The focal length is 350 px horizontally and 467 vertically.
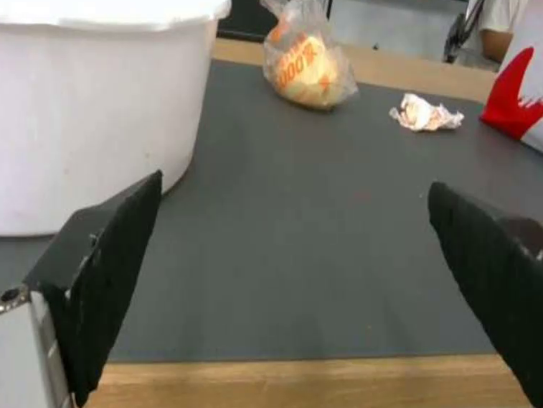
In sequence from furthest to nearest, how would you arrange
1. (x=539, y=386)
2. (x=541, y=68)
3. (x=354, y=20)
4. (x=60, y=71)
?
(x=354, y=20) → (x=541, y=68) → (x=60, y=71) → (x=539, y=386)

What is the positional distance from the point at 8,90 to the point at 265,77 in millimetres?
336

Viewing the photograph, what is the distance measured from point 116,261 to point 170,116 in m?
0.110

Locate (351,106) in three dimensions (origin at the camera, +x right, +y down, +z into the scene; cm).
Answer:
(9.7, -8.9, 42.5)

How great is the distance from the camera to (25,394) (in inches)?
2.32

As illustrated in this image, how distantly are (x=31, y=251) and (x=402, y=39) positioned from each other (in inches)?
132.29

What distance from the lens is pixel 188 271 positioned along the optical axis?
0.186 m

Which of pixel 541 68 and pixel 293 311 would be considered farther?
pixel 541 68

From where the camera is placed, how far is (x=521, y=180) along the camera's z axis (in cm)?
35.6

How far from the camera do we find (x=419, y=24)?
9.978 ft

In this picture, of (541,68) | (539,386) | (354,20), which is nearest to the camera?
(539,386)

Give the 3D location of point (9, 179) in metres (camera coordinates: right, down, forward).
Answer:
(-0.121, -0.009, 0.157)

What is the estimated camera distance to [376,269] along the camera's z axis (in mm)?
214

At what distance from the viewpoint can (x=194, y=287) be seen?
17.9 cm

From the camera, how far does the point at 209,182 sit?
0.817 feet

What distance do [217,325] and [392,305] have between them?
0.320ft

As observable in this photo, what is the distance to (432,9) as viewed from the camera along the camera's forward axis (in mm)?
3003

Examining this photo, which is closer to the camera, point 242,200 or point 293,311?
point 293,311

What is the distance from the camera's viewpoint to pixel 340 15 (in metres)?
2.901

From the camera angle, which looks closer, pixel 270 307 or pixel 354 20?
pixel 270 307

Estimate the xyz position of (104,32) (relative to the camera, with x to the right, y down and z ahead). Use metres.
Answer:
(-0.069, -0.053, 0.141)

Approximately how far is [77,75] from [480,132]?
0.474m
